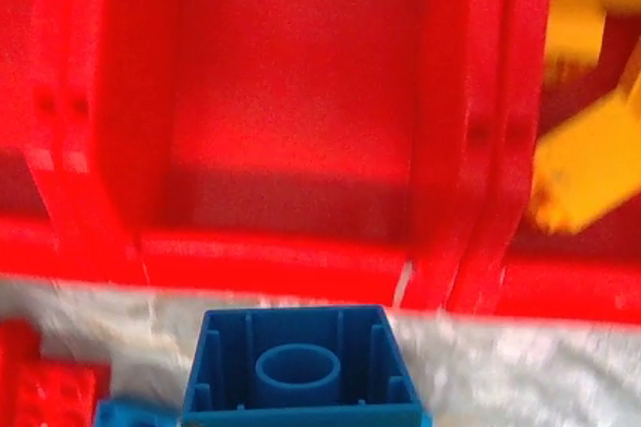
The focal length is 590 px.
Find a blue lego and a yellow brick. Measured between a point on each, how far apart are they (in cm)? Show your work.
Blue lego: pixel (301, 421), depth ≈ 7.7 cm
Yellow brick: pixel (601, 156), depth ≈ 20.1 cm
Offset in the image plane ≈ 12.1 cm
Depth offset = 20.1 - 7.7 = 12.4 cm
Total distance = √(offset in the image plane² + depth offset²) = √(12.1² + 12.4²) = 17.3 cm
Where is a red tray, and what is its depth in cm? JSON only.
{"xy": [235, 99], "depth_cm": 23.8}
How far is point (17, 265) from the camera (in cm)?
21.4
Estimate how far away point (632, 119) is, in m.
0.20
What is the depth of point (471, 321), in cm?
24.0
